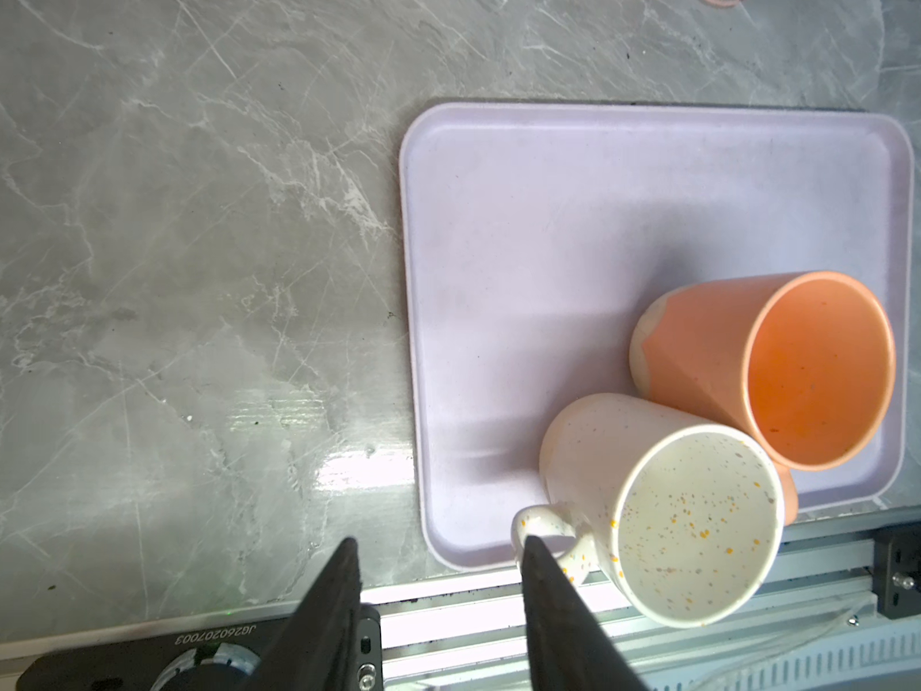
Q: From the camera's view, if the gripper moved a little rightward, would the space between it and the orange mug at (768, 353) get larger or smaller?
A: smaller
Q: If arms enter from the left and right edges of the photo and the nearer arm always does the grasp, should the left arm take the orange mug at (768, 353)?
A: no
